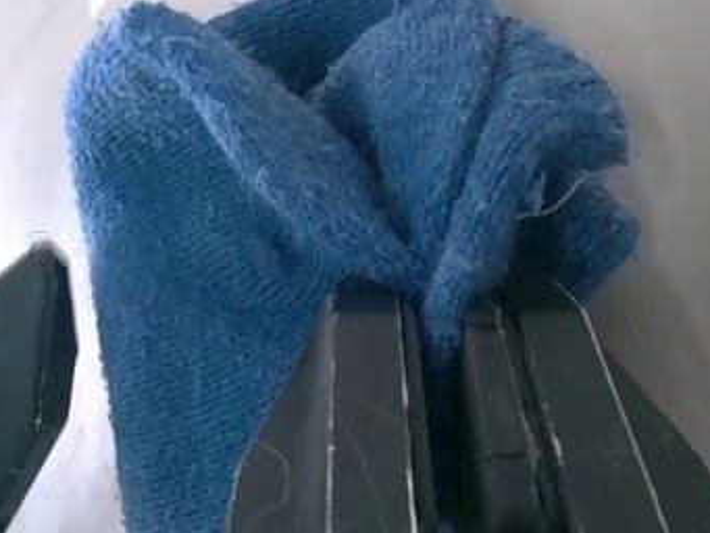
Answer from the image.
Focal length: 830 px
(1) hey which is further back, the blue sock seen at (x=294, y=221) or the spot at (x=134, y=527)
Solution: the spot at (x=134, y=527)
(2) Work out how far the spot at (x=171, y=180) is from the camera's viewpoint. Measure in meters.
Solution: 0.11 meters
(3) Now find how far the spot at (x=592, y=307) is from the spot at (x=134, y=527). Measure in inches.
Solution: 3 inches
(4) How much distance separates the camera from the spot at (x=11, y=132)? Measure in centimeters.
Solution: 33 centimeters
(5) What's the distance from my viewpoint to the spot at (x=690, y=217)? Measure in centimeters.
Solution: 10 centimeters
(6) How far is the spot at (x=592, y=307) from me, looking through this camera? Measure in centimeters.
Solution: 9 centimeters
